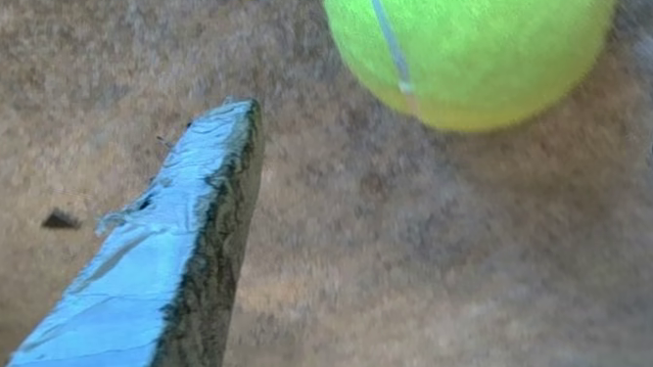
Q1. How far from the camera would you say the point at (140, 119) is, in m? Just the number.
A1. 0.227

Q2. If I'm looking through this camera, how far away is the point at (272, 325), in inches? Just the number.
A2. 12.4

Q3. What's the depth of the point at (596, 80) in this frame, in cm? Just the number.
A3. 19.1

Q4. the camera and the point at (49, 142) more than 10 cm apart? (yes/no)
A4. yes

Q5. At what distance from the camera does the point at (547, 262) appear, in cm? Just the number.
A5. 25.7

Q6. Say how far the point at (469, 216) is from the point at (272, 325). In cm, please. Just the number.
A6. 12.1

